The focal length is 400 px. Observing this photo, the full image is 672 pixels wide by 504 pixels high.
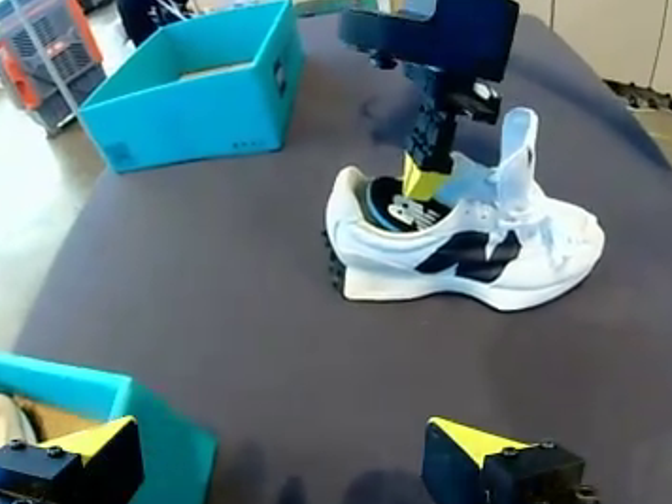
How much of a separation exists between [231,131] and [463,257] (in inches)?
14.88

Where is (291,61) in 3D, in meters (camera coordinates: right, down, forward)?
(-0.072, -0.348, 0.666)

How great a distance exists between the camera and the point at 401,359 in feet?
1.144

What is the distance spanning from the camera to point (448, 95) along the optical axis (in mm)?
249

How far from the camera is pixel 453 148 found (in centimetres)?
53.0

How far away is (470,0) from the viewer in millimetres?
207

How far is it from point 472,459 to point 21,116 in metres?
5.045

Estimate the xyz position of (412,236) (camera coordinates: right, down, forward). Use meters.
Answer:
(0.063, -0.013, 0.327)

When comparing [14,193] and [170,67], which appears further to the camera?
[14,193]

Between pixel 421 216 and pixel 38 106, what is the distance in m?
3.315

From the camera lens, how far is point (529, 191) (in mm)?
299

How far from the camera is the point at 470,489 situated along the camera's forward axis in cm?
7.8

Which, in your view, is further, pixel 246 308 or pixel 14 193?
pixel 14 193

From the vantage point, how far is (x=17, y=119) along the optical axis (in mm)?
3248

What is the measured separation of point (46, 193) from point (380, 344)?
267.2cm

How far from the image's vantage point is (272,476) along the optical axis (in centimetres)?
29.0

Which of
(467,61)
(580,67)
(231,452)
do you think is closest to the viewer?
(467,61)

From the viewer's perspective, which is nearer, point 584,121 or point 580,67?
point 584,121

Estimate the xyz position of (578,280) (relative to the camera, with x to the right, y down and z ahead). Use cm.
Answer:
(24.1, 2.4, 34.1)

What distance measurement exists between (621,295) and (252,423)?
404 millimetres

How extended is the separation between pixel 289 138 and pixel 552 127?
418 millimetres

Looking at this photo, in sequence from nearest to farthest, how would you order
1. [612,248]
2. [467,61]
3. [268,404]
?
[467,61] < [268,404] < [612,248]

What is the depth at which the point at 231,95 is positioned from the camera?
0.496 metres
